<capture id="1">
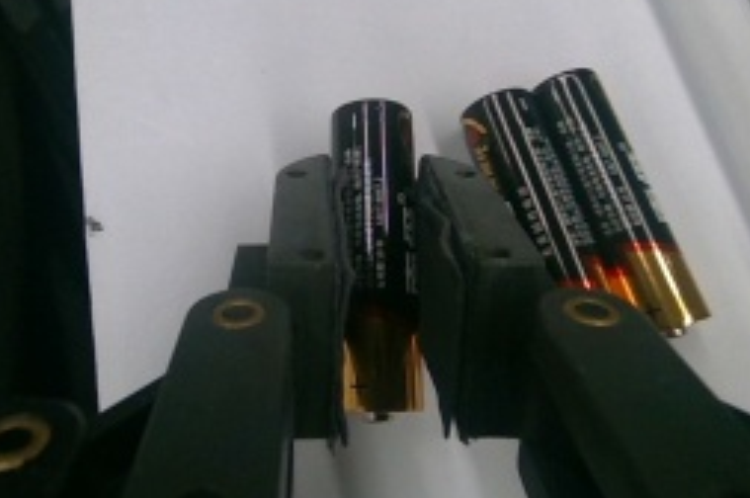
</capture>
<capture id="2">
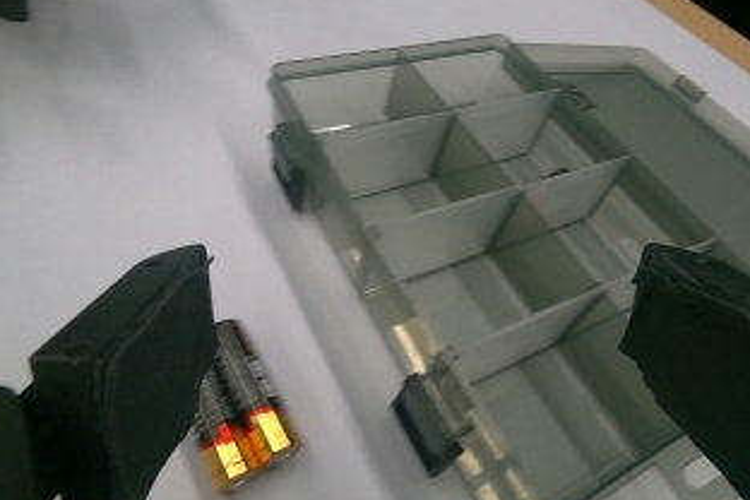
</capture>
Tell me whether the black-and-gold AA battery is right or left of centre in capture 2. Left
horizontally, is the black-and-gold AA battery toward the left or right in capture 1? Right
